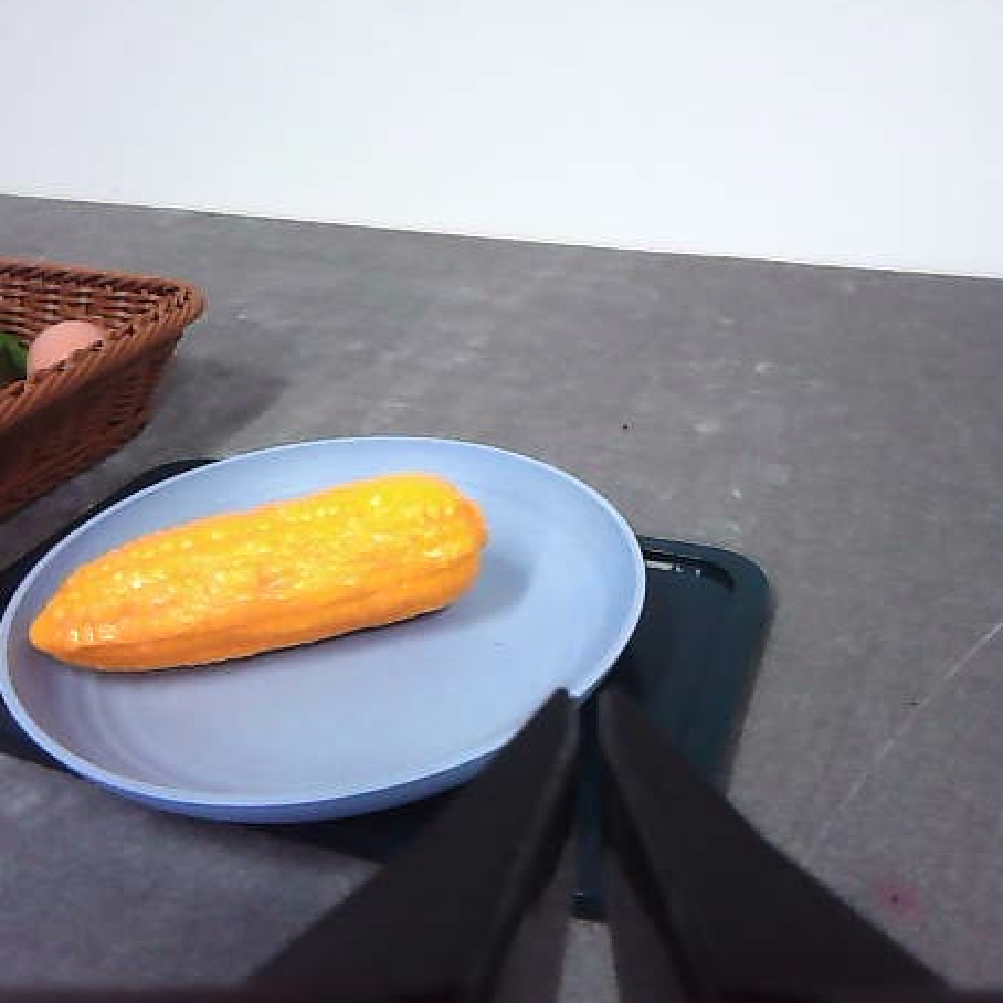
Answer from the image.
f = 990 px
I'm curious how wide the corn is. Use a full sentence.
The corn is approximately 46mm in width.

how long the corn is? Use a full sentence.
Taking its longest dimension, the corn measures about 138mm.

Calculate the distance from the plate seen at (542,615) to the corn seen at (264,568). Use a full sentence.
Between the plate and the corn, the distance is 93mm.

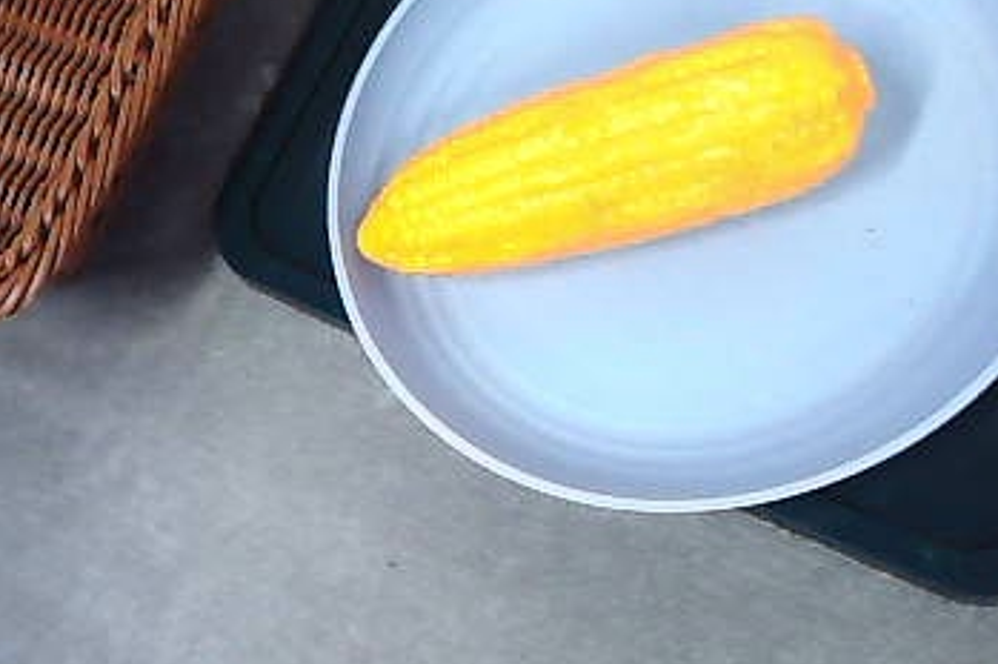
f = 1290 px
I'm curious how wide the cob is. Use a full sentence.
The cob is approximately 44mm in width.

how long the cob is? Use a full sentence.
Taking its longest dimension, the cob measures about 137mm.

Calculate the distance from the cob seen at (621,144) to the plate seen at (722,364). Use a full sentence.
Between the cob and the plate, the distance is 67mm.

